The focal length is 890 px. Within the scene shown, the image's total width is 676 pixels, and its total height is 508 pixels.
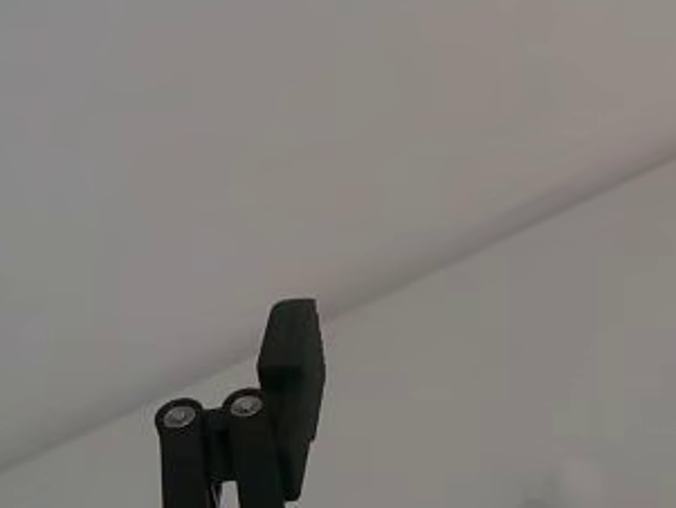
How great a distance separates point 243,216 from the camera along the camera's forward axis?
0.415m

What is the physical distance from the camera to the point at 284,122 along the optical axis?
40.3 cm

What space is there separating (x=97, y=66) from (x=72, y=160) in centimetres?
3.9

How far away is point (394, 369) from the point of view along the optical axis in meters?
0.372

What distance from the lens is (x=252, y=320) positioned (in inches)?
17.43

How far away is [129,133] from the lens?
37.5cm

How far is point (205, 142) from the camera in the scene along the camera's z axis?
39.1 cm

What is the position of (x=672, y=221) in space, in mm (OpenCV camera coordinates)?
(167, -16, 424)

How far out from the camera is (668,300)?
0.373 meters

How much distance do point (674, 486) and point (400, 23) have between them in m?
0.237

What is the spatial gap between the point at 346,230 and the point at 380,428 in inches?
5.02

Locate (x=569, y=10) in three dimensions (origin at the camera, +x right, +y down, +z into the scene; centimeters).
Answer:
(12.1, -12.8, 44.8)

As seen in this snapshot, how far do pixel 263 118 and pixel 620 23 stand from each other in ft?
0.691

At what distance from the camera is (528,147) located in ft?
1.552

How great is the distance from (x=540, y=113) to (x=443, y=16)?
8.6 cm

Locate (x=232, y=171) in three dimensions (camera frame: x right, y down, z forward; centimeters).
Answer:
(-4.5, -3.7, 40.3)

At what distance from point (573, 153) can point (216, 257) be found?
0.209 metres

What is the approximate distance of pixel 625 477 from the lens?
298mm
